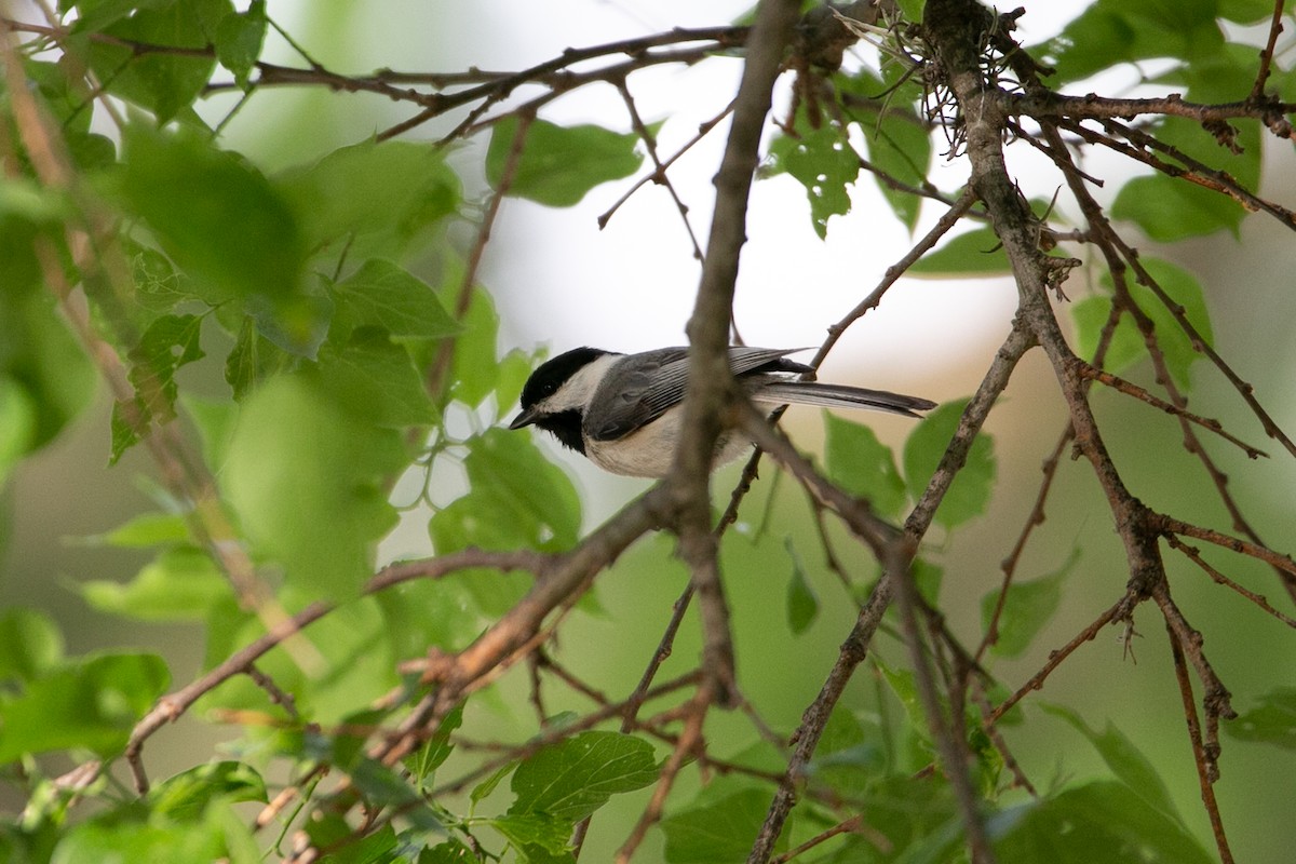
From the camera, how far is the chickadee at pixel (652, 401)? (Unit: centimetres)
Somewhere near 44.3 centimetres.
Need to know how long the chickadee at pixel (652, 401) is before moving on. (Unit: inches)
It's 4.7 inches long.
